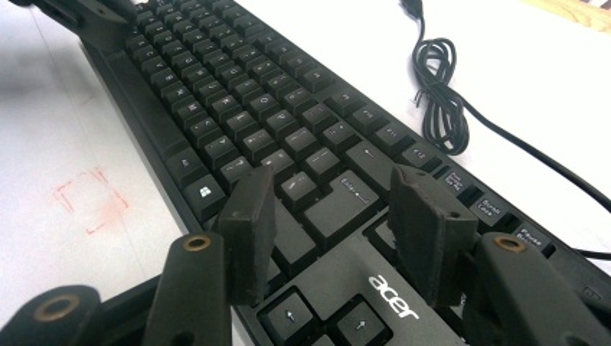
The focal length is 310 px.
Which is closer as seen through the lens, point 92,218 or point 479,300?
point 479,300

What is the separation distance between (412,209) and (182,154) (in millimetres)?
131

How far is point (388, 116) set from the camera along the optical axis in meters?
0.18

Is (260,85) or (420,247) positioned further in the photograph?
(260,85)

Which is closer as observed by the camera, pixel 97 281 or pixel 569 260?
pixel 569 260

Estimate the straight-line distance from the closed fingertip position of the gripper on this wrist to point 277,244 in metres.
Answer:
0.04

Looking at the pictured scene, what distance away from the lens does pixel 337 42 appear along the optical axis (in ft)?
0.88

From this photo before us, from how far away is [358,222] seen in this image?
14.4 centimetres

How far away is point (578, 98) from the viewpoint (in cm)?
22.3

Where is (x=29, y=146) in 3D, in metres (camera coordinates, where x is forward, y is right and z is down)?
(0.204, -0.181, -0.017)

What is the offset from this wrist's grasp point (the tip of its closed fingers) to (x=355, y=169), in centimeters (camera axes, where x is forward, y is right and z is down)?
(4.9, 1.7, -0.8)

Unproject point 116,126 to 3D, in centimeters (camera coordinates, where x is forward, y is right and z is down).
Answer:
(21.3, -12.9, -3.2)

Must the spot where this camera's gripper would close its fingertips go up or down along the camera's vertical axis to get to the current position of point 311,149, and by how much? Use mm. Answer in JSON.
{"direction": "up", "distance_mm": 19}

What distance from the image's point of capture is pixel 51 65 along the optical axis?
25.7 cm

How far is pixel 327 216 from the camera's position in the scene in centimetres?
14.3

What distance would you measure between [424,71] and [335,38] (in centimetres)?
8.6

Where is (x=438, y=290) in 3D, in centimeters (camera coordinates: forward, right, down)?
(7.4, 3.2, 2.8)

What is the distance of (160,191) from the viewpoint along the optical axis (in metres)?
0.18

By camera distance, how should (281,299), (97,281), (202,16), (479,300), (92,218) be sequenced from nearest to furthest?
(479,300) < (281,299) < (97,281) < (92,218) < (202,16)

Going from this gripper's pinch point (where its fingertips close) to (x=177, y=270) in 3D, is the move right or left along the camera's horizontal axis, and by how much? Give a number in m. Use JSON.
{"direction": "left", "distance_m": 0.034}

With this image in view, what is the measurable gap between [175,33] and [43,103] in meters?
0.11

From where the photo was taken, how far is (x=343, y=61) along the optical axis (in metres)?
0.25

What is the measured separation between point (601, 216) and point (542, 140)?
0.06 meters

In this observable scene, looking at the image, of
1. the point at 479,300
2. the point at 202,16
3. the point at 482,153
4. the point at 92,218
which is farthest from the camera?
the point at 202,16

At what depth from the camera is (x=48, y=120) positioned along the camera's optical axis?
8.59 inches

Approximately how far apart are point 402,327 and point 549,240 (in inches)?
2.98
